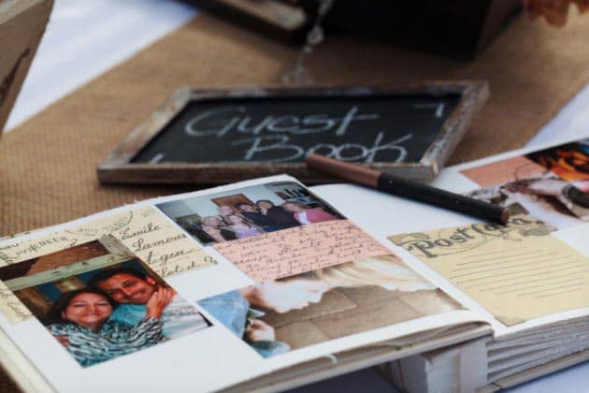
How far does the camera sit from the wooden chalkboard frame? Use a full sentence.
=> Seen from the camera, the wooden chalkboard frame lies at a depth of 83.9 cm.
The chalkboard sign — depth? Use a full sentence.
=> Seen from the camera, the chalkboard sign lies at a depth of 90.6 cm.
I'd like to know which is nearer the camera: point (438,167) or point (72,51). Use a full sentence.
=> When point (438,167) and point (72,51) are compared by distance to the camera, the closer is point (438,167).
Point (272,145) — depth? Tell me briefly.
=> The camera sees point (272,145) at a depth of 88.9 cm.
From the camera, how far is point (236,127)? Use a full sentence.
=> In this image, the depth of point (236,127) is roughly 92.9 cm.
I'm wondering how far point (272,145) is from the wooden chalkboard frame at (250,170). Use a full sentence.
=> In the real scene, the wooden chalkboard frame at (250,170) and point (272,145) are separated by 5.4 cm, point to point.
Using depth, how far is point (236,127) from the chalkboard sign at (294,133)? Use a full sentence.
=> The 3D distance between point (236,127) and the chalkboard sign at (294,133) comes to 4.8 cm.
